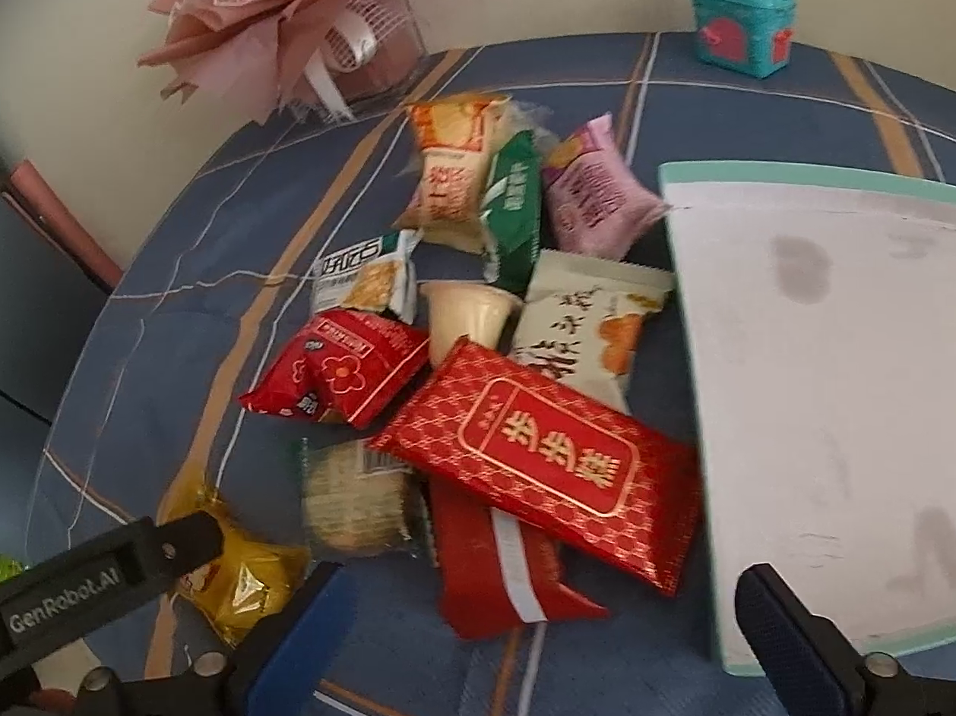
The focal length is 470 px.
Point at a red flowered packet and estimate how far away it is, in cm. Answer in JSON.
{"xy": [340, 380], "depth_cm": 17.5}
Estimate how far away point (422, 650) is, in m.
0.165
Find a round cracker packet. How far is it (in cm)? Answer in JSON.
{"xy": [355, 502], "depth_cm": 17.8}
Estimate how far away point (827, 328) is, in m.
0.182
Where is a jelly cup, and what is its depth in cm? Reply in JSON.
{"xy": [469, 316], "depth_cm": 19.3}
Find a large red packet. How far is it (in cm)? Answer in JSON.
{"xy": [541, 460], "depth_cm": 15.5}
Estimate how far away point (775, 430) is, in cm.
17.1
